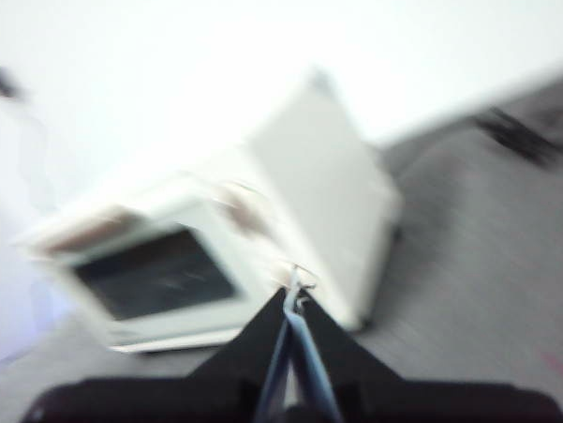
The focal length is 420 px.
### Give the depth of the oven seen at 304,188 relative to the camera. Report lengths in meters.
Looks like 0.337 m.

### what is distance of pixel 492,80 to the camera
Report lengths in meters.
Somewhere near 0.669 m.

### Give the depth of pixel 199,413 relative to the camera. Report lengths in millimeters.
Its depth is about 53 mm.

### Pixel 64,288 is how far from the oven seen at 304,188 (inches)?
My estimate is 13.8 in.

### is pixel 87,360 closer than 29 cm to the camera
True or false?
False.

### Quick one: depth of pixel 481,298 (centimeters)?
34.2 cm.

